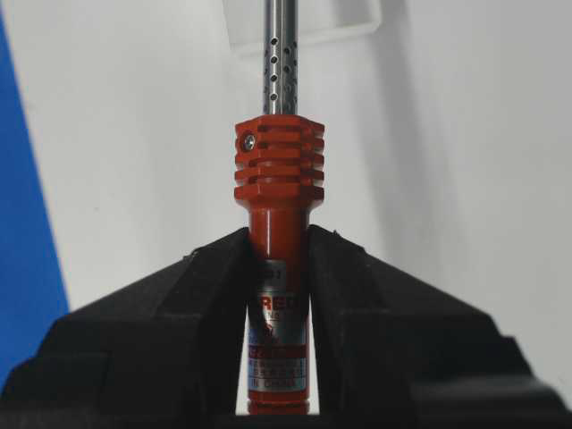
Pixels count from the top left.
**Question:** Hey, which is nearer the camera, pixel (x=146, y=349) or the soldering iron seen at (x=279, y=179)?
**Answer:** Pixel (x=146, y=349)

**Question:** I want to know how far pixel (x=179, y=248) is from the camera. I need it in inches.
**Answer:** 9.0 inches

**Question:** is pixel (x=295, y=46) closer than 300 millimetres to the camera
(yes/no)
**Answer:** Yes

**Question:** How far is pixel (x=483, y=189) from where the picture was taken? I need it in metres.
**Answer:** 0.229 metres

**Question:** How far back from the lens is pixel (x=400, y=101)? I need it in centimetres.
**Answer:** 22.6 centimetres

